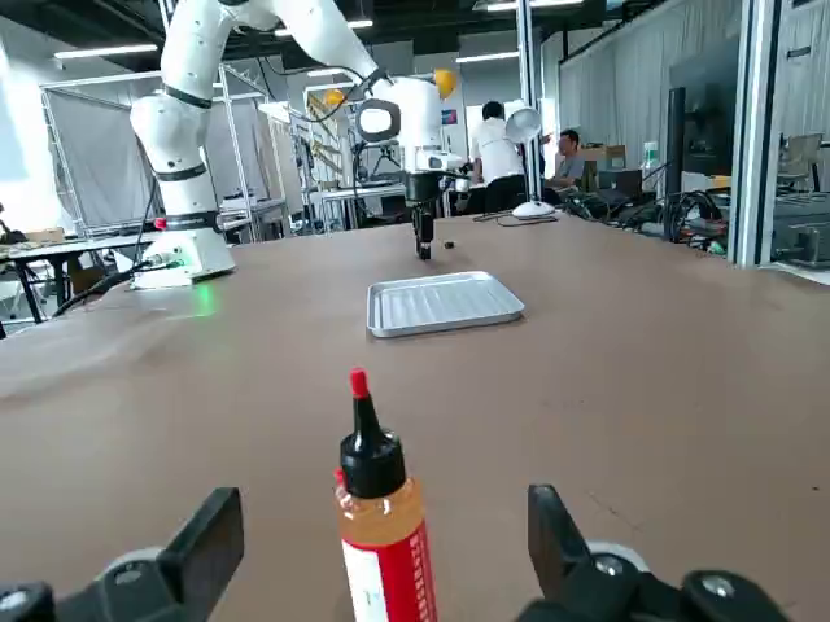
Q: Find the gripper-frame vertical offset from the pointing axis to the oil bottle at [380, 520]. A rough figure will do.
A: down by 2 centimetres
